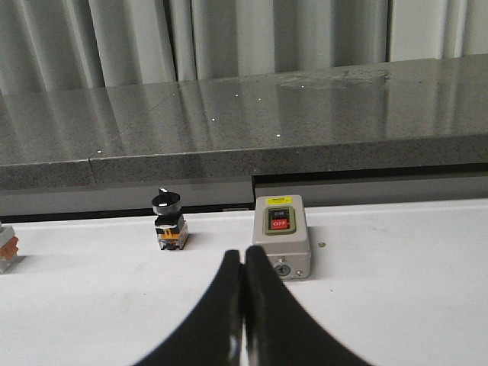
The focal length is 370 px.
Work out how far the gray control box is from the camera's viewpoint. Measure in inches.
approximately 15.4 inches
